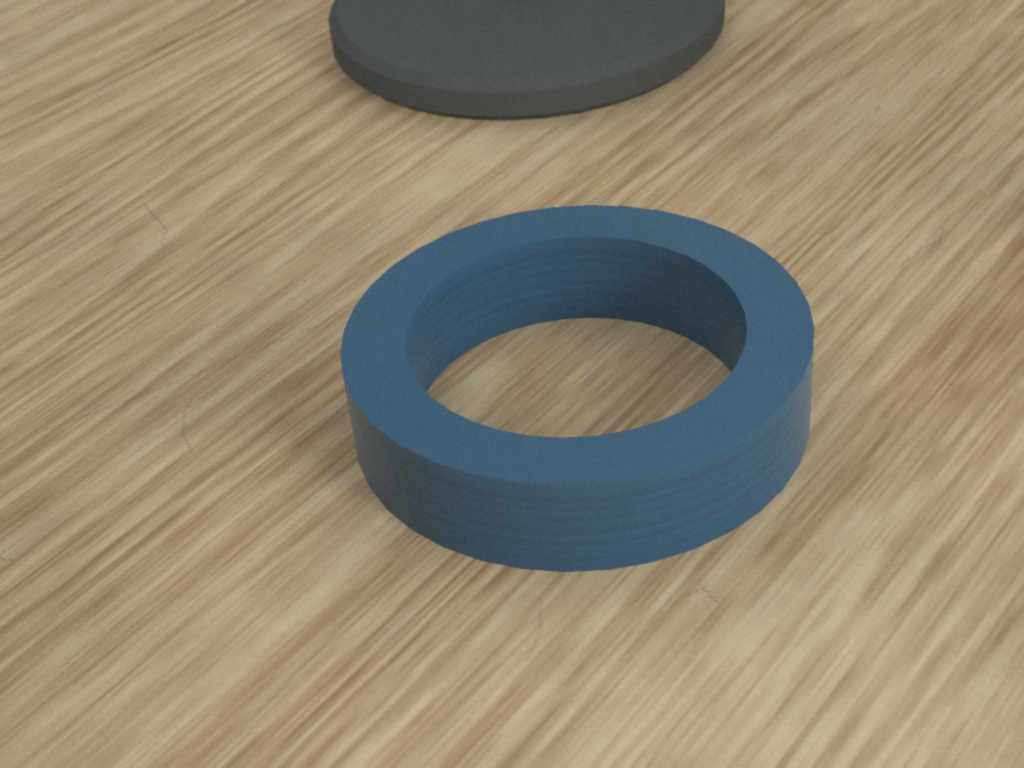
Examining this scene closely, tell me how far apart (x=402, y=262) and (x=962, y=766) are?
0.17 metres

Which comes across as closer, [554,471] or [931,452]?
[554,471]

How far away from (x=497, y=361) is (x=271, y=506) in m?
0.07

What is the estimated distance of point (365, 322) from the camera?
1.209 ft

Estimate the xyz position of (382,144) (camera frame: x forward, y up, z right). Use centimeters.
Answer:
(48.4, 7.2, -3.9)

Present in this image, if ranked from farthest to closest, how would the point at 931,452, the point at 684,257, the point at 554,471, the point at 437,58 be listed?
1. the point at 437,58
2. the point at 684,257
3. the point at 931,452
4. the point at 554,471

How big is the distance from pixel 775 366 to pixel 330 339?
0.12 meters

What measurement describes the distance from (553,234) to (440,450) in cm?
8.3

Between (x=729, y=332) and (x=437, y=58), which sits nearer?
(x=729, y=332)

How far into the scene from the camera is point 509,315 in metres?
0.40

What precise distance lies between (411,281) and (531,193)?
8.5 cm

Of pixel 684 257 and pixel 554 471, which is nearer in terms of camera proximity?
pixel 554 471

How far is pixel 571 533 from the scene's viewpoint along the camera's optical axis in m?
0.33

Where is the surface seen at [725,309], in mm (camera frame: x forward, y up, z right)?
(375, 17, 49)

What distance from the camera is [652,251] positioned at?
38.6 centimetres

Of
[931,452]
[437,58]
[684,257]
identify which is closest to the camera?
[931,452]

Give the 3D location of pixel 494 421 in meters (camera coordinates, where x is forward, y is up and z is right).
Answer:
(0.375, -0.009, -0.004)

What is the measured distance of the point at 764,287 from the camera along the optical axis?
0.37 metres

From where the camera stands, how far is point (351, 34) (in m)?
0.51

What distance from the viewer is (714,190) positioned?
0.45m

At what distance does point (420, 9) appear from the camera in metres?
0.53

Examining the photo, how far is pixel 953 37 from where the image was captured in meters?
0.51

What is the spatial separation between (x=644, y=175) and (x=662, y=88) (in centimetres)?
5.3
